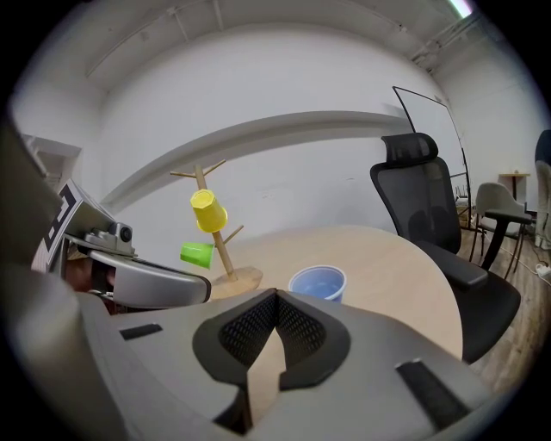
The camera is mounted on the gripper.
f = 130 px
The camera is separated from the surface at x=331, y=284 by 17 cm.
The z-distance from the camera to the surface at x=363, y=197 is 94 cm.
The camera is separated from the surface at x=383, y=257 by 26 cm.
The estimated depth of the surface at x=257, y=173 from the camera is 87 cm.
